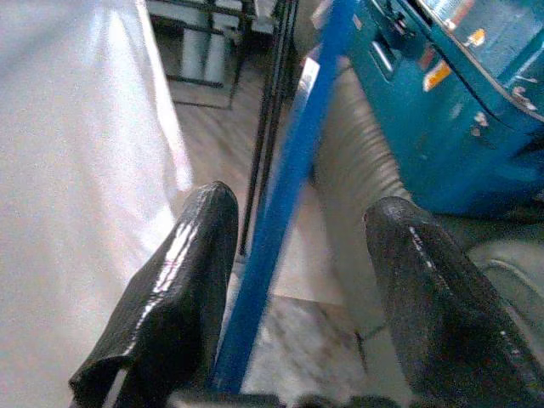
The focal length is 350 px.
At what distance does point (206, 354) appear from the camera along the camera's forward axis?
67 mm

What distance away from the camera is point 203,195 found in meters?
0.09

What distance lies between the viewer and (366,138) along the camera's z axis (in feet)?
2.23

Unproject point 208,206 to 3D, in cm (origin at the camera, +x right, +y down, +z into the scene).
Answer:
(-1.6, 0.1, 8.2)

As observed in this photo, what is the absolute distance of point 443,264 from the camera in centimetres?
6.6

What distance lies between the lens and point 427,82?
49.8 centimetres

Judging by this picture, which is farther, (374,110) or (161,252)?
(374,110)

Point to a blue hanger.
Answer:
(285, 205)

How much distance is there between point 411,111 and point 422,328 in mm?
529

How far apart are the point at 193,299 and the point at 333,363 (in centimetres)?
81.1

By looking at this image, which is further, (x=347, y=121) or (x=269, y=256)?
(x=347, y=121)

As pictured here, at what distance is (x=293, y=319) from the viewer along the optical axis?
0.82 meters

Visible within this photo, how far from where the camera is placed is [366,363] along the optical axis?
2.408 ft

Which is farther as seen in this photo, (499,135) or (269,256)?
(499,135)

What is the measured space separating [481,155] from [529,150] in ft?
0.15

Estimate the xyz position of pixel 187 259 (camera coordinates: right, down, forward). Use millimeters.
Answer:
(-17, 11, 65)

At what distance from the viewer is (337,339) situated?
0.81 meters

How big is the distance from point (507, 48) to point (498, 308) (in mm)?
427
